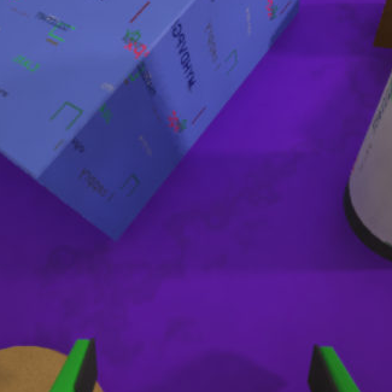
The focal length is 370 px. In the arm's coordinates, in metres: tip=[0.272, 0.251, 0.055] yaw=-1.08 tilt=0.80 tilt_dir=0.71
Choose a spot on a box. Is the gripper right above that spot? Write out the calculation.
Box: pixel (72, 70)
Where the gripper would land if lowered straight down: (211, 360)
Offset right in the picture: about -0.041 m
Offset up in the picture: about 0.096 m
Picture right, in the arm's axes = (cos(yaw), sin(yaw)) = (cos(-1.08), sin(-1.08)) = (0.471, -0.882)
Picture up, in the arm's axes = (-sin(yaw), cos(yaw)) = (0.882, 0.471)
Move = offset right * picture right + offset up * picture up = -0.041 * (0.471, -0.882) + 0.096 * (0.882, 0.471) = (0.065, 0.081) m
New position = tip + move = (0.272, 0.251) + (0.065, 0.081) = (0.337, 0.332) m
Distance to move = sqrt(0.065^2 + 0.081^2) = 0.104 m
Lined up (within 0.02 m)? 0.104 >= 0.02, so no
